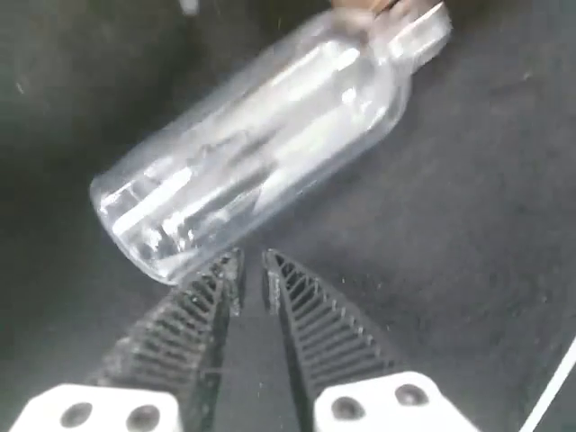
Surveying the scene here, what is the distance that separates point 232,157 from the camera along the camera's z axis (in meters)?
0.140

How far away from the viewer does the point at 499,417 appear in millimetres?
170

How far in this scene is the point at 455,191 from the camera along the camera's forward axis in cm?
15.7

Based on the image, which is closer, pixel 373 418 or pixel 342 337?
pixel 373 418

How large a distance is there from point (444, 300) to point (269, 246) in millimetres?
73

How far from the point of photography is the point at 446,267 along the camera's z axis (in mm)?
161

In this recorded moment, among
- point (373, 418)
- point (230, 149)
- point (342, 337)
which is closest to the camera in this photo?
point (373, 418)

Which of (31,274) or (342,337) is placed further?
(31,274)

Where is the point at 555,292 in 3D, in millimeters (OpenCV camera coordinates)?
(109, 32, 163)

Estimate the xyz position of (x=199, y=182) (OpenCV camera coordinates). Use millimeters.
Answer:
(-28, -10, 139)

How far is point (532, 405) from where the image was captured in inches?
6.66

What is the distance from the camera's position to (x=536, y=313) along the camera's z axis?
16.4 centimetres

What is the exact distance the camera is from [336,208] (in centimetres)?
15.7

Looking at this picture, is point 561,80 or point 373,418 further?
point 561,80

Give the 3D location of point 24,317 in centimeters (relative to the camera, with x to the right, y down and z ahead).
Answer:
(-10.1, 4.1, 16.0)

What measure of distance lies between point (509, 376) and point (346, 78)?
0.137m

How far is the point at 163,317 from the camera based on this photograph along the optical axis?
100mm

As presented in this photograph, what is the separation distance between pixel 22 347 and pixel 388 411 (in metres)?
0.152

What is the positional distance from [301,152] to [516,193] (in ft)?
0.280

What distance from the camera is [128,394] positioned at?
0.076 m

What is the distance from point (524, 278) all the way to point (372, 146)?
0.264 ft

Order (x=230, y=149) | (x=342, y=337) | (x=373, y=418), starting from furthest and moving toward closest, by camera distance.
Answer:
(x=230, y=149) > (x=342, y=337) > (x=373, y=418)

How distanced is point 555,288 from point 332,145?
0.107m
